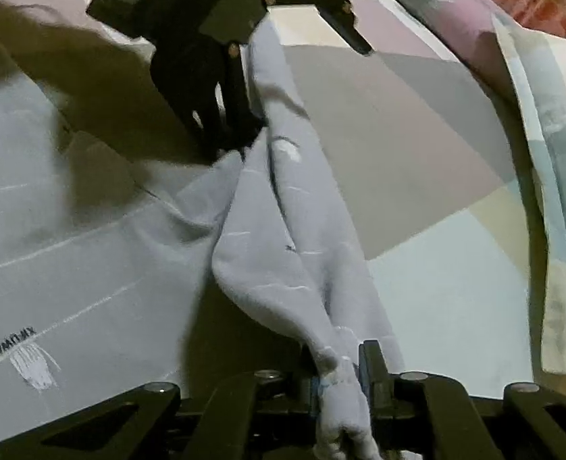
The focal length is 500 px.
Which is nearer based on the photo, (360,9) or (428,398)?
(428,398)

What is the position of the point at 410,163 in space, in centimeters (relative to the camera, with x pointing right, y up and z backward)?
(12.0, 6.3, -46.4)

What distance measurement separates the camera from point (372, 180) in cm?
40.8

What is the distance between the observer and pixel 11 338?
184 mm

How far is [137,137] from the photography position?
0.303 meters

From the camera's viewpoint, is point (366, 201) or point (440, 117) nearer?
point (366, 201)

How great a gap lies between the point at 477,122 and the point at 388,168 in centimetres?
29.9

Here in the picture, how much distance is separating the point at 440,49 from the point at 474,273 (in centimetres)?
56.9

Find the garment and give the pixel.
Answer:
[294, 246]

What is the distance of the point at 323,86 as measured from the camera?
18.88 inches

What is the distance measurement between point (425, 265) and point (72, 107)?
0.271m

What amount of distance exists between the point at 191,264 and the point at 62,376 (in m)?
0.090

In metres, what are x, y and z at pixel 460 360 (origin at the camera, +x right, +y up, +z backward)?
(0.118, -0.088, -0.316)

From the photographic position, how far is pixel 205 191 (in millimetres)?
295

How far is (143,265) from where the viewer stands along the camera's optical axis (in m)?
0.238

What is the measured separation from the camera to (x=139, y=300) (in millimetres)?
227

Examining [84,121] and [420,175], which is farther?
[420,175]

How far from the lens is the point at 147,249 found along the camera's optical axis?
244 mm

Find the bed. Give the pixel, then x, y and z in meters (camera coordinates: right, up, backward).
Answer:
[429, 125], at (0.166, 0.121, -0.552)
